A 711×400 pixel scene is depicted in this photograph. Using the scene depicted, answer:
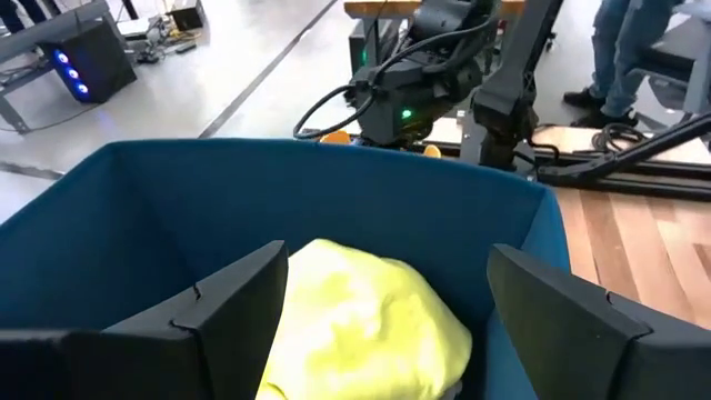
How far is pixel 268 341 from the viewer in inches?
3.55

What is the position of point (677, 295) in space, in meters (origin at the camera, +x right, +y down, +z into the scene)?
(0.405, 0.116, 0.452)

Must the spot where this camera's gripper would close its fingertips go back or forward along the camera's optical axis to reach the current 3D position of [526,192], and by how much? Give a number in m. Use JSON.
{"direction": "forward", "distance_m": 0.143}

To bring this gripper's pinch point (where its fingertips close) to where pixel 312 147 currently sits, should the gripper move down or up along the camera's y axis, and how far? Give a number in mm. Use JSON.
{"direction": "up", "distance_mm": 66}

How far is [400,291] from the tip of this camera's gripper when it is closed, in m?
0.23

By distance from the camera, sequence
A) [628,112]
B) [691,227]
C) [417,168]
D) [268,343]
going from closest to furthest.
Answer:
1. [268,343]
2. [417,168]
3. [691,227]
4. [628,112]

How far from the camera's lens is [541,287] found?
0.08m

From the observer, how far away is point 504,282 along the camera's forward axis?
0.312 ft

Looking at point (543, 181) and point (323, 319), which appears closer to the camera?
point (323, 319)

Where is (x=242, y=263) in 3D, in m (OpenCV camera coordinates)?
(-0.029, 0.015, 0.089)

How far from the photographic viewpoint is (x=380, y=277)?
0.33 meters

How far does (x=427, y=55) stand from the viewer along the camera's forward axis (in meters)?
0.38

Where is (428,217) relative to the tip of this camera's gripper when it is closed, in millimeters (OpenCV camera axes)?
(49, -7, 195)

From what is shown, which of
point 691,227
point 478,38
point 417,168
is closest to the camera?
point 417,168

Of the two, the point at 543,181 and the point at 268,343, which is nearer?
the point at 268,343

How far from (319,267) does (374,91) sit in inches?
7.26

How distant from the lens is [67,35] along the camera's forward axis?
7.958 ft

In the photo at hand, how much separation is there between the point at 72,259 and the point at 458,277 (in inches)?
13.47

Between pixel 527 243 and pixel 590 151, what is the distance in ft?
1.59

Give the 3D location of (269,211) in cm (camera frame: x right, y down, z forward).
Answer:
(-8.7, 0.8, 35.4)

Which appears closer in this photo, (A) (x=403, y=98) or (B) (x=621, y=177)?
(A) (x=403, y=98)

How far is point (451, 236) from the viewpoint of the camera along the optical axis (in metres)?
0.31

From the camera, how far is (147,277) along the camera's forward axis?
1.240 feet

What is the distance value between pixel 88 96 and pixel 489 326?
3.24 metres

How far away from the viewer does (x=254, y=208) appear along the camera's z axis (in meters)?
0.35

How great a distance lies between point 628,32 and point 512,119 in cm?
157.9

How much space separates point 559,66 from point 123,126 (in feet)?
10.18
